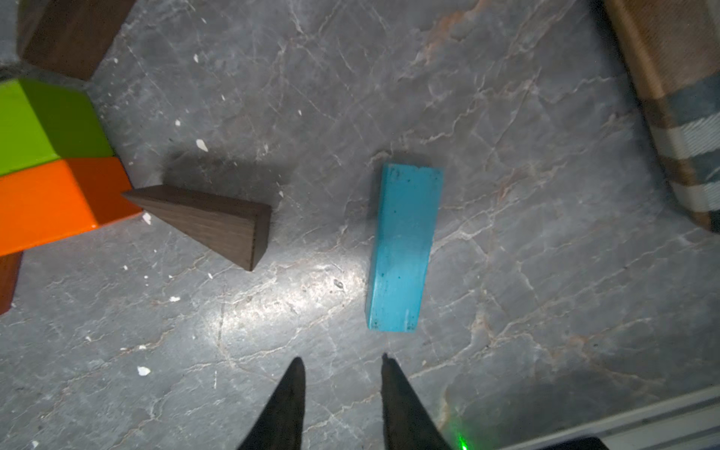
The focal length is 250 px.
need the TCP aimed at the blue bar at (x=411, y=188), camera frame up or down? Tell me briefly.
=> Up in the wrist-cam view.
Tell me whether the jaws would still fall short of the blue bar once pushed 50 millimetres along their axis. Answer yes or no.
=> yes
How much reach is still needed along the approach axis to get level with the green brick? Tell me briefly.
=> Around 45 millimetres forward.
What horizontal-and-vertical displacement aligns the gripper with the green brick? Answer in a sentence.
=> Go 123 millimetres to the left and 75 millimetres up.
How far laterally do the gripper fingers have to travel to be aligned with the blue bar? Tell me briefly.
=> About 32 millimetres to the right, I think.
